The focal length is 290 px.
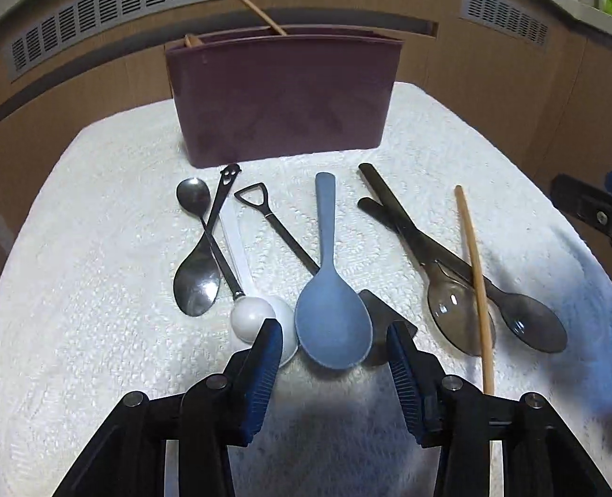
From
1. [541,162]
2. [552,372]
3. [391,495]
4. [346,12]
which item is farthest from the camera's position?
[541,162]

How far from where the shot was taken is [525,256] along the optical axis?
0.170m

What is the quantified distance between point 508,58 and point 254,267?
25.74 inches

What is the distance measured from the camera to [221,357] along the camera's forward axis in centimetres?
13.0

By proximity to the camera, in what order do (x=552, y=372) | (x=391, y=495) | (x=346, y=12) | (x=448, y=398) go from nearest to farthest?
1. (x=448, y=398)
2. (x=391, y=495)
3. (x=552, y=372)
4. (x=346, y=12)

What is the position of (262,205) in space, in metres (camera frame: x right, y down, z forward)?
(-0.030, -0.029, 0.198)

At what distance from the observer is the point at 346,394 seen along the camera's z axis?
0.390 ft

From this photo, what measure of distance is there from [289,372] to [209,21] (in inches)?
17.49

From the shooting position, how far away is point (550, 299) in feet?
0.475

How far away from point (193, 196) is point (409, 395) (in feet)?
0.581

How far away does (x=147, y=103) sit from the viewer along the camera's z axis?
1.206 ft

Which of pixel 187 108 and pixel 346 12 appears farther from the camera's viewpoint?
pixel 346 12

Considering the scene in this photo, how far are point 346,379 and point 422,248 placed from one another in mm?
93

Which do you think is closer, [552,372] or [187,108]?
[552,372]

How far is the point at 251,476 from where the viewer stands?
0.093 meters

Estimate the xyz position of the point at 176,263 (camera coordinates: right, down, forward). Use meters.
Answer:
(-0.081, 0.009, 0.167)

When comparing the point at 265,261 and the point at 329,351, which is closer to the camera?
the point at 329,351

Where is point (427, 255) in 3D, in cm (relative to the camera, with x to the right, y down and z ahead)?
(7.4, 0.4, 16.5)

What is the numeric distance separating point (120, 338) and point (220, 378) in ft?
0.321

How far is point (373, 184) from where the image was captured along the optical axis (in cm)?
21.4

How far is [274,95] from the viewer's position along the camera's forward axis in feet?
0.652

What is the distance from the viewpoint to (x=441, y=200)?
208 mm

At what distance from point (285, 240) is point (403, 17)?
44.3 centimetres
